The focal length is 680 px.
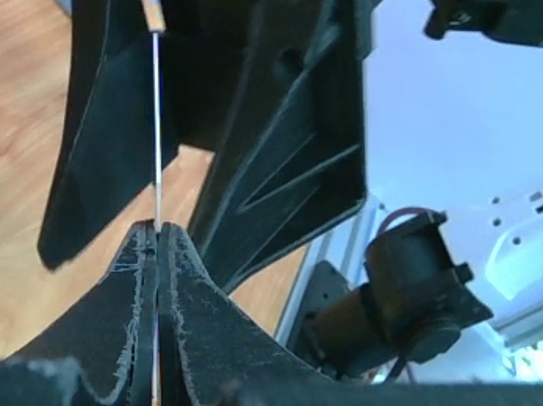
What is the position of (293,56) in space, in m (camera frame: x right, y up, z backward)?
(0.005, 0.040, -0.188)

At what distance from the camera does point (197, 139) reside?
0.260 metres

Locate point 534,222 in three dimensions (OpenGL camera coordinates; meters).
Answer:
(0.170, -0.012, -0.481)

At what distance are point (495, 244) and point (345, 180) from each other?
0.289 m

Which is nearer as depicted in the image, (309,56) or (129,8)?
(309,56)

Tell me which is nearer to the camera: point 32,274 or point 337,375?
point 32,274

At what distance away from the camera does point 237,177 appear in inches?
7.46

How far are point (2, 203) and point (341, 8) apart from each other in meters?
0.307

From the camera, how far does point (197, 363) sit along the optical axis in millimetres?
77

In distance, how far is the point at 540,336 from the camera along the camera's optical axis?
32.05 inches

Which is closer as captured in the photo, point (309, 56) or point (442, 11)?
point (309, 56)

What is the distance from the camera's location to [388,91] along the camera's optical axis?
2.603ft

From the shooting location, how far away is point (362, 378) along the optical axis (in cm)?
56.4

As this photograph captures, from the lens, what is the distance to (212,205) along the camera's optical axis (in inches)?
7.41

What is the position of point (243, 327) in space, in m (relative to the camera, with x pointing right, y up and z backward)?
(-0.004, -0.016, -0.092)

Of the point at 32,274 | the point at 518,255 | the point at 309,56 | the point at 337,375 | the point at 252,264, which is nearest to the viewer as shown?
the point at 309,56

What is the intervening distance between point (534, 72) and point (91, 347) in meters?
0.739

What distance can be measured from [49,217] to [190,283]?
123 mm

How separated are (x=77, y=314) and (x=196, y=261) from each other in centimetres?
3.1

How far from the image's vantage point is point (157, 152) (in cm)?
24.8

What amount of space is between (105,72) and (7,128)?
0.916 ft

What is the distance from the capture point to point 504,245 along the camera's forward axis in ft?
1.596

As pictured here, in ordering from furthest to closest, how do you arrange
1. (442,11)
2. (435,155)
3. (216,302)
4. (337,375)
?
(435,155) > (337,375) > (442,11) > (216,302)
